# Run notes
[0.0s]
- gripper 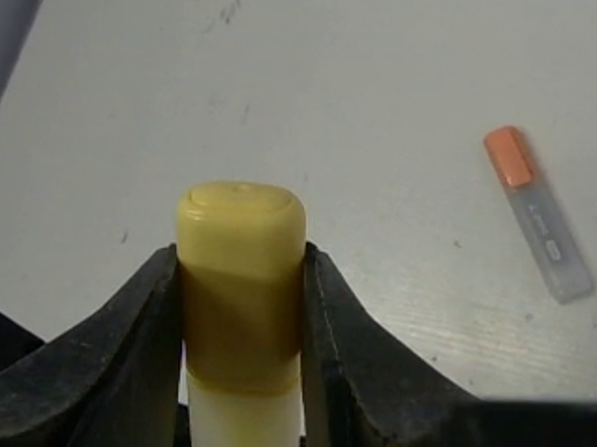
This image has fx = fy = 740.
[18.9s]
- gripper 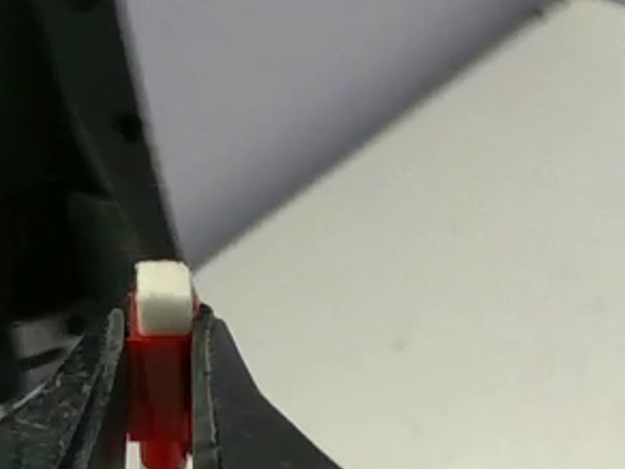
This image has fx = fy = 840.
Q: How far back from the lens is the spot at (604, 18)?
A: 84.5 cm
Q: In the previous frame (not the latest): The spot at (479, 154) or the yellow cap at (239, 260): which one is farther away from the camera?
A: the spot at (479, 154)
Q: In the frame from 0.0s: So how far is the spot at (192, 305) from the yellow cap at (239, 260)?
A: 1.4 cm
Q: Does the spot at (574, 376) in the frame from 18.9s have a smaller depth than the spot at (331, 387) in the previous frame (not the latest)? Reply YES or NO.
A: NO
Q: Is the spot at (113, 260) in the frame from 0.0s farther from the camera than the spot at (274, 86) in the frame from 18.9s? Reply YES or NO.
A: NO
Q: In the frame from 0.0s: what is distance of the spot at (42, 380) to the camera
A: 8.4 cm
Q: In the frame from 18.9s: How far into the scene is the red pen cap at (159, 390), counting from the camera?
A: 13.7 cm
